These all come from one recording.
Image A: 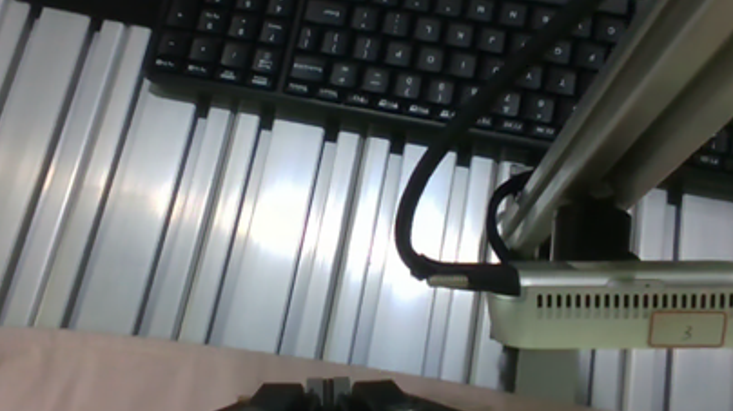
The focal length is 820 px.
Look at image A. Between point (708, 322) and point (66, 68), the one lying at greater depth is point (66, 68).
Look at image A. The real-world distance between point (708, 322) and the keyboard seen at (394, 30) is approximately 26.9 cm.
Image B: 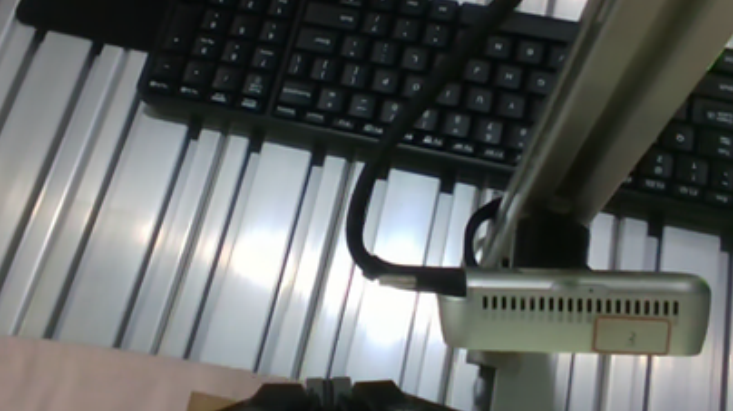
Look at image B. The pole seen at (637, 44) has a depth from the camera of 21.0 cm.
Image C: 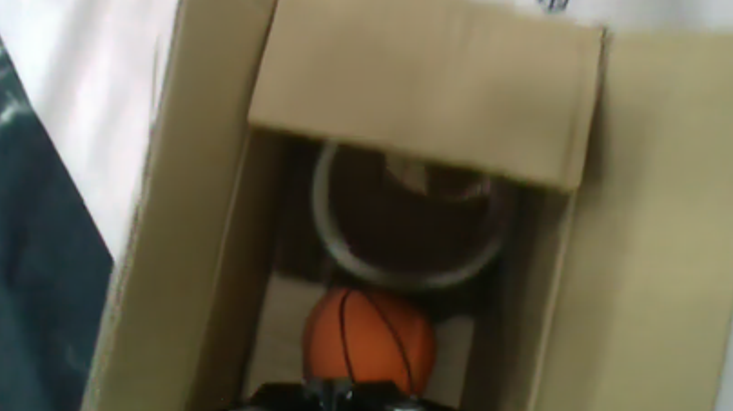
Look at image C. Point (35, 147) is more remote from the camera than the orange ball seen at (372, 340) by 6.9 cm.
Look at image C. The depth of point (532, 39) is 25.8 cm.
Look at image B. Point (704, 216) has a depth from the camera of 46.4 cm.
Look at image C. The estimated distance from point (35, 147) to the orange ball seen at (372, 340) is 20.1 cm.
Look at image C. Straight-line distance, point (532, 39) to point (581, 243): 6.6 cm.
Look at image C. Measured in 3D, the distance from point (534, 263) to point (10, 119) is 27.5 cm.
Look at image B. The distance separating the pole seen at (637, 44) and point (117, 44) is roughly 39.5 cm.
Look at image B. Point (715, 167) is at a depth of 46.8 cm.
